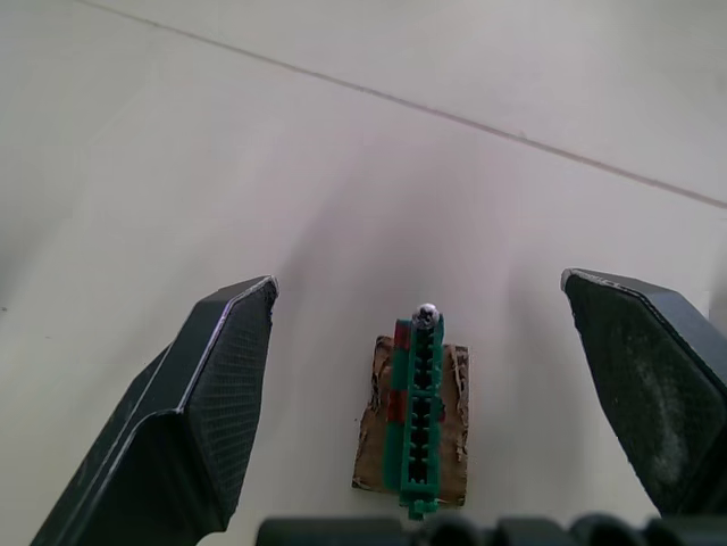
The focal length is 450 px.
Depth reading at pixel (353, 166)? Looks like 160 mm.
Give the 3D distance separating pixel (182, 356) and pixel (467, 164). Straight line: 125 mm.
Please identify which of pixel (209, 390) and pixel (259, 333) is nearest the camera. Pixel (209, 390) sits closer.
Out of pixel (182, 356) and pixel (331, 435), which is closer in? Pixel (182, 356), it seems.
